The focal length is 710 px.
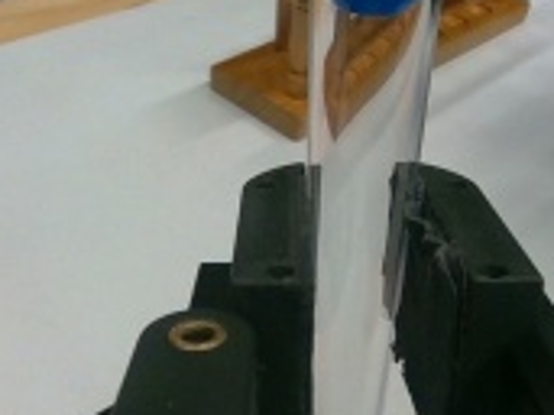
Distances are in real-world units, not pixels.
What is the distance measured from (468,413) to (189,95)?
329mm

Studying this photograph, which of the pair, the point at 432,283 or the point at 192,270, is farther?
the point at 192,270

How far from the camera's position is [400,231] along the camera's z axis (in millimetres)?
81

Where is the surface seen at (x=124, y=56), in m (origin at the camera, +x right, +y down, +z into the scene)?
(-0.090, -0.089, 0.418)

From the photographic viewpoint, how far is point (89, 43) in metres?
0.426

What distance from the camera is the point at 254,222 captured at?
91mm

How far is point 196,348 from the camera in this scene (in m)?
0.070

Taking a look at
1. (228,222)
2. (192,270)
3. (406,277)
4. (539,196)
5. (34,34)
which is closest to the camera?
(406,277)

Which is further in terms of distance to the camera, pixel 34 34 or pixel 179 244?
pixel 34 34

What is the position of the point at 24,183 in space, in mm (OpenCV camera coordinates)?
(-115, -11, 321)

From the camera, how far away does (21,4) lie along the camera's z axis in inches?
19.82

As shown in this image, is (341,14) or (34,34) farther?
(34,34)

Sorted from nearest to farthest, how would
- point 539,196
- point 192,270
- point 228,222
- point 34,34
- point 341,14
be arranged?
point 341,14 → point 192,270 → point 228,222 → point 539,196 → point 34,34

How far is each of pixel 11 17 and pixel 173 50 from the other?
14.0cm

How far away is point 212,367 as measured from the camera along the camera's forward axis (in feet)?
0.222

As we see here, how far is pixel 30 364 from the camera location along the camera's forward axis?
0.811 ft

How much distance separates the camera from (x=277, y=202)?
0.316 feet

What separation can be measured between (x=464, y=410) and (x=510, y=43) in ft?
1.428

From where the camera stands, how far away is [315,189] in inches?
3.11

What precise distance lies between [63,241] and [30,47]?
17.4 centimetres

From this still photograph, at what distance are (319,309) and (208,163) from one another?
263 millimetres

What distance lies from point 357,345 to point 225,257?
20.9 centimetres

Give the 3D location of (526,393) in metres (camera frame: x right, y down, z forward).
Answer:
(0.027, 0.020, 0.076)
